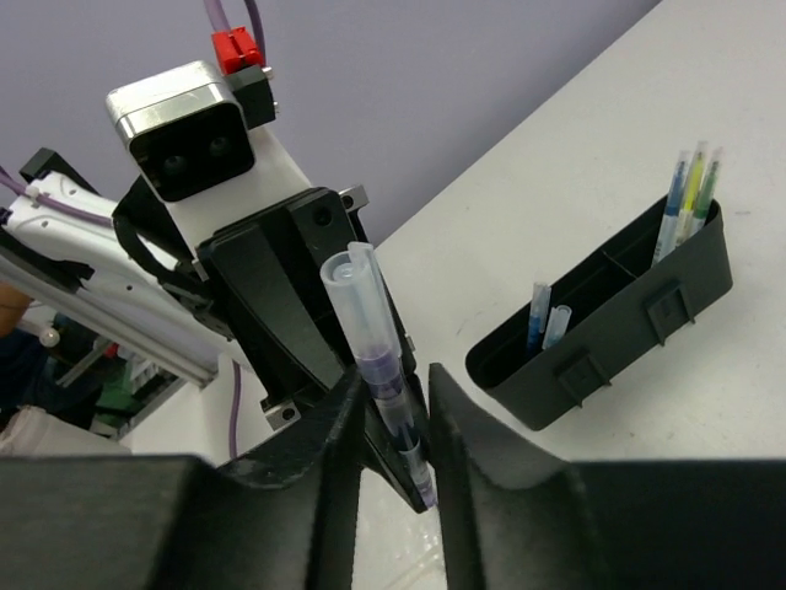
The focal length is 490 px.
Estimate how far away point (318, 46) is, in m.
0.641
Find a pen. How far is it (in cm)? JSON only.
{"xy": [667, 236], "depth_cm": 40.4}
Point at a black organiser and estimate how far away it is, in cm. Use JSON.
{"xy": [629, 304], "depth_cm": 38.9}
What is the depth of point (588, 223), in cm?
56.5
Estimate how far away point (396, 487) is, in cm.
17.0
